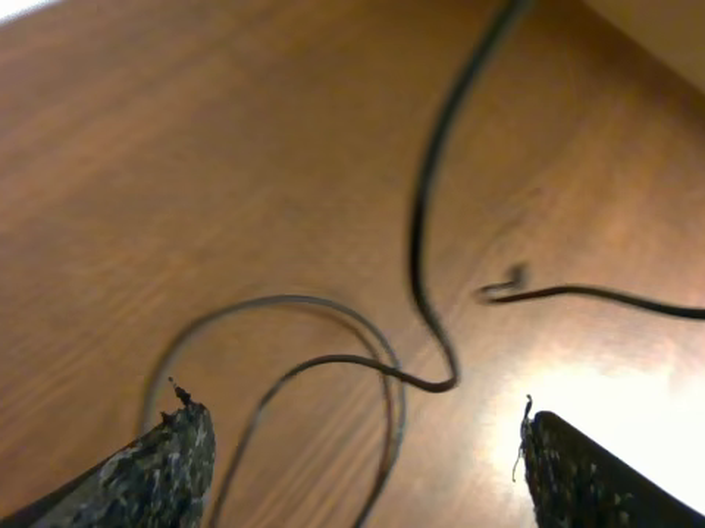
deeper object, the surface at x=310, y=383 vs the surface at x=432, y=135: the surface at x=432, y=135
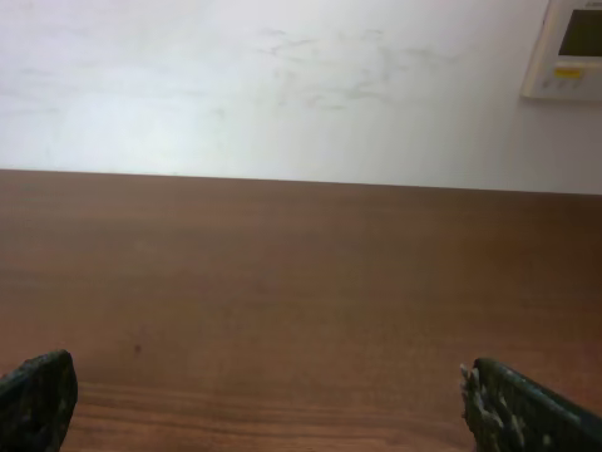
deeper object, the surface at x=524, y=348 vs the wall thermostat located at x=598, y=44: the wall thermostat located at x=598, y=44
